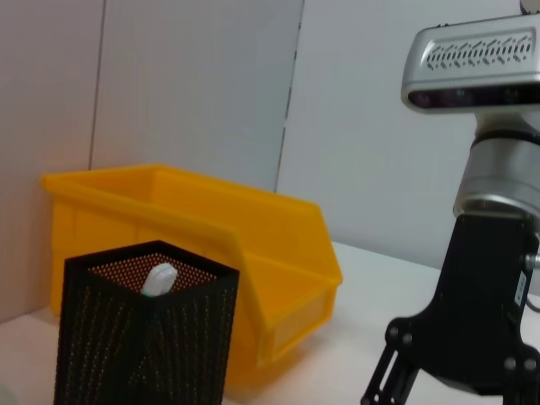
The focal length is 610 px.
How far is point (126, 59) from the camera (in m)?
0.570
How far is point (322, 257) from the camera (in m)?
0.539
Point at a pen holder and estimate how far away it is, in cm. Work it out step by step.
Location: (138, 355)
Edges: (60, 325), (229, 337)
Span in the image = √((229 − 60)² + (337 − 325)²) = 169 px
Physical span ≈ 9.6 cm
Distance from the camera = focal length × physical span / span in the image = 610 × 9.6 / 169 = 34.7 cm
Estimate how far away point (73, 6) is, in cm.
49.8
